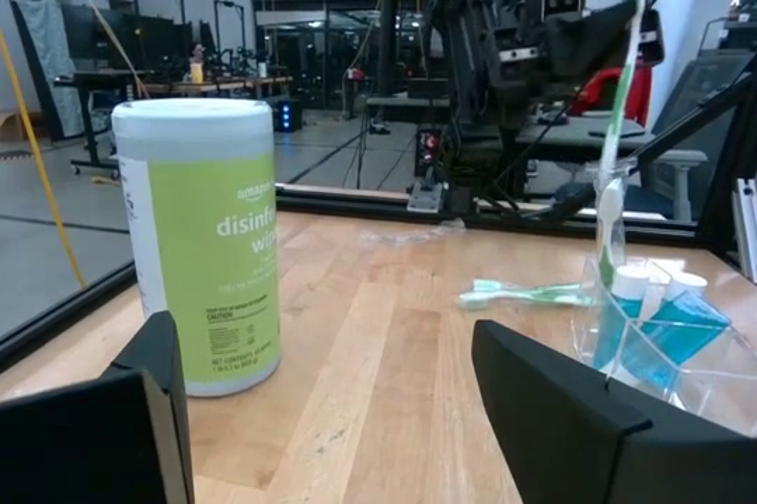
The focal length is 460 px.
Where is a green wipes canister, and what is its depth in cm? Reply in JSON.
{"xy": [194, 142], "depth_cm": 27.1}
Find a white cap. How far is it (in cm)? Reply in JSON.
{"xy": [687, 282], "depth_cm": 33.3}
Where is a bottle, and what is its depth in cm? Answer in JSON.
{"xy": [631, 275], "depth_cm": 33.8}
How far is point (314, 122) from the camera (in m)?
5.043
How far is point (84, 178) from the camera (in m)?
4.251
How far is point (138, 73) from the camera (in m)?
4.002
